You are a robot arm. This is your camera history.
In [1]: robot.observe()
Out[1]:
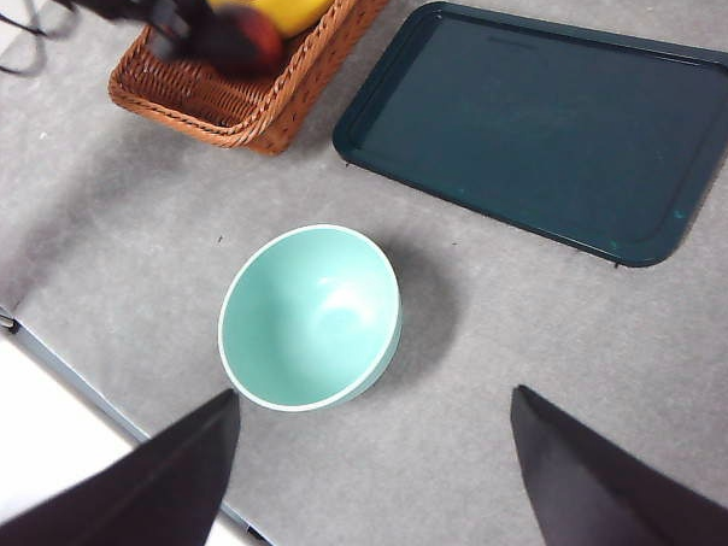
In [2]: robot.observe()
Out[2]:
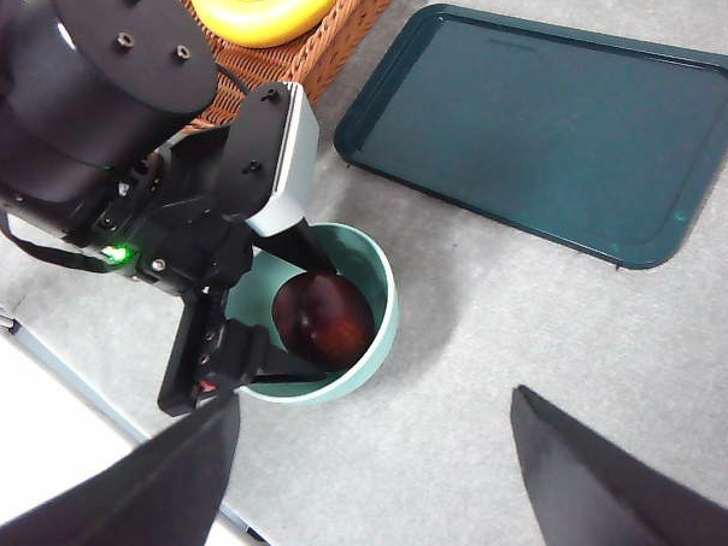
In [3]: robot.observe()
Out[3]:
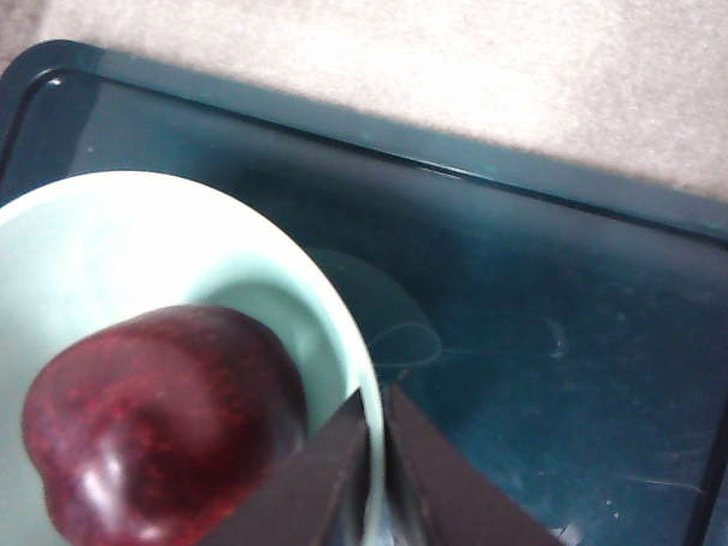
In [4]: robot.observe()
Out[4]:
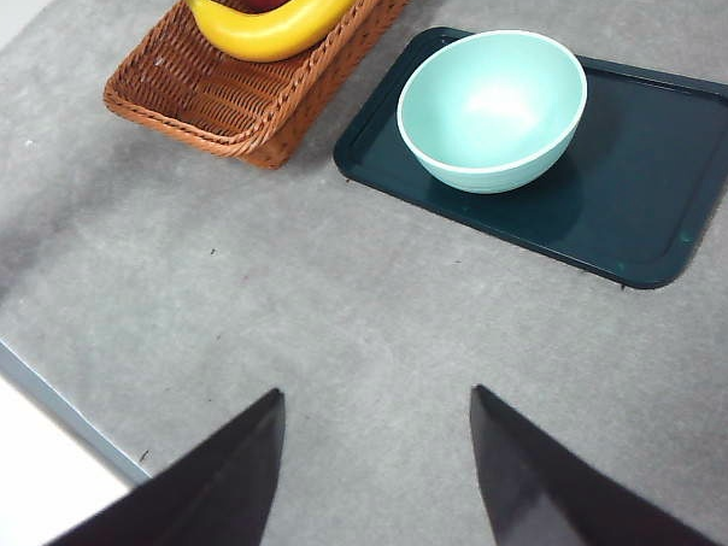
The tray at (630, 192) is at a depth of 35.2 cm.
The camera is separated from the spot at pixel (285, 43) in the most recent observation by 47.4 cm.
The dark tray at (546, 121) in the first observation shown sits 38.5 cm from the camera.
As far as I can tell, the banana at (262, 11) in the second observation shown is 47.3 cm from the camera.
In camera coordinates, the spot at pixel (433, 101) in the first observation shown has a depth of 42.8 cm.
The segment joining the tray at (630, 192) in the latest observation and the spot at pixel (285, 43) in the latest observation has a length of 30.8 cm.
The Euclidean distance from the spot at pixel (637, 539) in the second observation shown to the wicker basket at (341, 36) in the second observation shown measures 44.7 cm.
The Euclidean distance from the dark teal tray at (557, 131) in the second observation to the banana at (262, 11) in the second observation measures 27.3 cm.
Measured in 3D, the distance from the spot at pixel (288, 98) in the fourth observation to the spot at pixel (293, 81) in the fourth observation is 1.4 cm.
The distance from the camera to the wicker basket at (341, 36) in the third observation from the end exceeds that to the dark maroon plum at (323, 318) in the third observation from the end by 13.9 cm.
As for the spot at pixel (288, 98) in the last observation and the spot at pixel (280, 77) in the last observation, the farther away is the spot at pixel (280, 77) in the last observation.
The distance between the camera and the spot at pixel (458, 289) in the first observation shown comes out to 36.2 cm.
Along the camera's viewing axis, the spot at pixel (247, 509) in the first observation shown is 35.2 cm out.
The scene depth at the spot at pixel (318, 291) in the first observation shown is 38.1 cm.
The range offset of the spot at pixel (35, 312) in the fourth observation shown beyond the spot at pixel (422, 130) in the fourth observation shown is 8.5 cm.
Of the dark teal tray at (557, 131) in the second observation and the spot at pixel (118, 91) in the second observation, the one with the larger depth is the dark teal tray at (557, 131) in the second observation.
